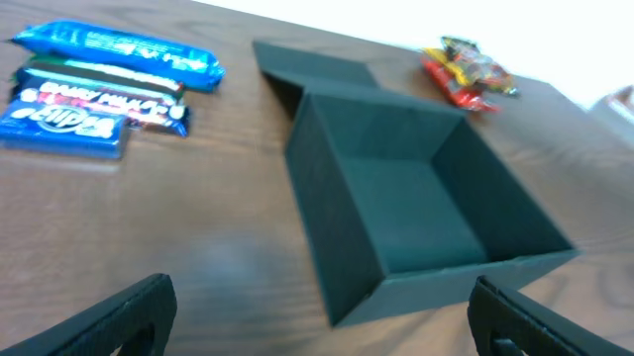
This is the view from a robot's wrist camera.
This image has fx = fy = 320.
The point at 600,189 or the point at 264,258, which one's closer? Reply in plain English.
=> Of the point at 264,258 and the point at 600,189, the camera is closer to the point at 264,258.
Determine whether the point at 204,342 is positioned farther from the camera than the point at 236,224.
=> no
The point at 210,201 — depth? Reply in plain English.
=> The point at 210,201 is at a depth of 27cm.
Between the point at 600,189 and the point at 236,224, how far is it? Reply in plain English.
=> Measured in 3D, the distance from the point at 236,224 to the point at 600,189 is 64cm.
I want to know how far the point at 34,215 is from the camera. Reply in plain English.
=> The point at 34,215 sits 22cm from the camera.
What's the distance from my viewpoint to the point at 399,35? Reply in plain English.
=> The scene depth at the point at 399,35 is 69cm.
